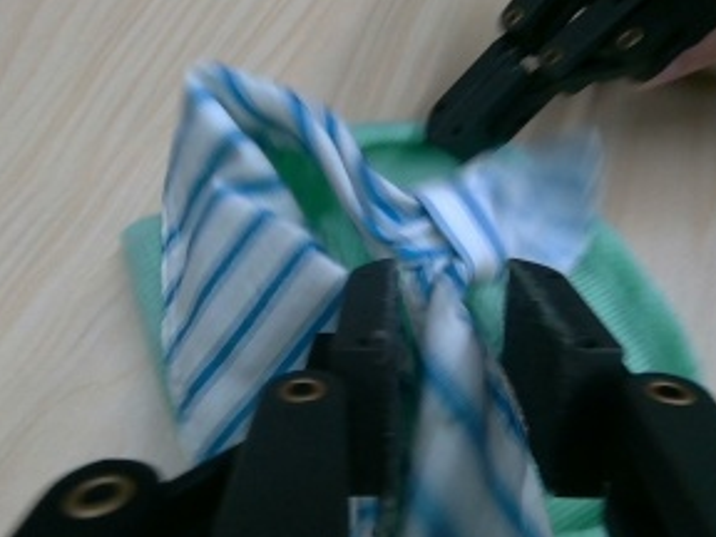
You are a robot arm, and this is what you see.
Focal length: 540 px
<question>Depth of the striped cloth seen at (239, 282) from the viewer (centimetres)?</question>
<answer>12.1</answer>
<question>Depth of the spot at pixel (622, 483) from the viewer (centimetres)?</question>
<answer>6.6</answer>
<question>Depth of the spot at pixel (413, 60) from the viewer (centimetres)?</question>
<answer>24.0</answer>
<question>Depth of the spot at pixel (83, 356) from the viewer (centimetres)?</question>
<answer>17.7</answer>
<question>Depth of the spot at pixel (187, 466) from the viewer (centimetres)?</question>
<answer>16.2</answer>
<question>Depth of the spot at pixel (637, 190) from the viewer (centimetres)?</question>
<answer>21.2</answer>
